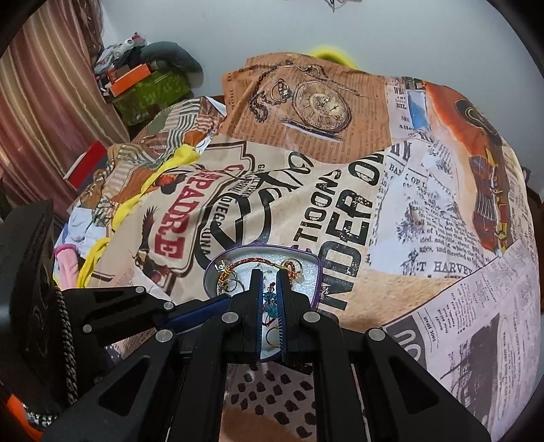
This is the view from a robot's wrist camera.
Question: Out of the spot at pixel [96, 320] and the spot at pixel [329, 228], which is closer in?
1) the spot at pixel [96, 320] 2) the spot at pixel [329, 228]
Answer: 1) the spot at pixel [96, 320]

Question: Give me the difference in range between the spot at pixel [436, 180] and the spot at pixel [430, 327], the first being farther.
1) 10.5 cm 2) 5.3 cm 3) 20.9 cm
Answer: 1) 10.5 cm

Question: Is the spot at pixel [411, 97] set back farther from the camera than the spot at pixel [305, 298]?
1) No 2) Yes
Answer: 2) Yes

